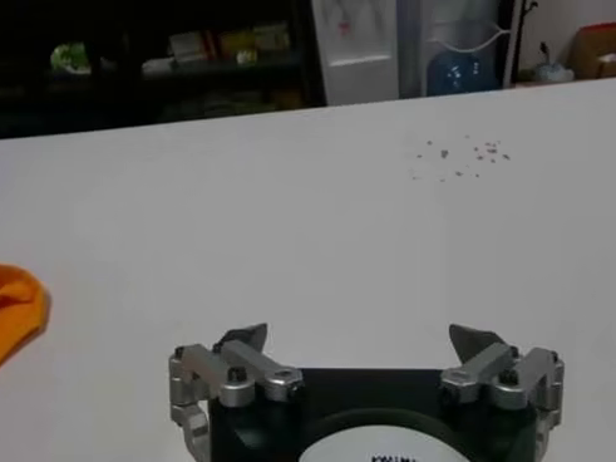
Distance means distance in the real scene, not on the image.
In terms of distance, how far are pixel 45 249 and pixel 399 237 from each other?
0.40 metres

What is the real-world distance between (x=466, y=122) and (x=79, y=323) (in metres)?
0.50

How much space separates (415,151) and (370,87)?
1.24 m

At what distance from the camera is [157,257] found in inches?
17.47

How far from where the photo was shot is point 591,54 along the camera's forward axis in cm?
164.3

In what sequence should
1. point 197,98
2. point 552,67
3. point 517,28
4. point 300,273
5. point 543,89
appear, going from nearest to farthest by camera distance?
point 300,273 → point 543,89 → point 517,28 → point 552,67 → point 197,98

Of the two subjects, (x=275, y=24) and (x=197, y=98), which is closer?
(x=275, y=24)

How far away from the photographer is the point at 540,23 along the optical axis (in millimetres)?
1768

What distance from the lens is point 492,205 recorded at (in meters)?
0.41

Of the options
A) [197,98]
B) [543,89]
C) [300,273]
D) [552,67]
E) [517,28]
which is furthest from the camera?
[197,98]

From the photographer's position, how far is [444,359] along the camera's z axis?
0.994 feet

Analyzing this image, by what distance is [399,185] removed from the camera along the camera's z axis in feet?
1.51

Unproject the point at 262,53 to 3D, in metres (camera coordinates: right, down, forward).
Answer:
(-0.188, -0.750, 1.774)

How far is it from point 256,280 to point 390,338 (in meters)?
0.14

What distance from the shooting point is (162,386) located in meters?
0.33

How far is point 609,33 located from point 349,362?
210.3 centimetres

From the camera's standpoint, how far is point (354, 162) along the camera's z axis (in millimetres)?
508

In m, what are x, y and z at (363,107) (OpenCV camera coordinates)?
(0.082, -0.181, 0.606)

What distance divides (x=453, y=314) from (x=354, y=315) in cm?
8.2

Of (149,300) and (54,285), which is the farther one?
(54,285)

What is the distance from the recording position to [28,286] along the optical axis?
16.67 inches

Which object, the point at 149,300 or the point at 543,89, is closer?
the point at 149,300

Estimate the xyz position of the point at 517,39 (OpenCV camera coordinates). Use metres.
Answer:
(0.828, -0.755, 1.574)
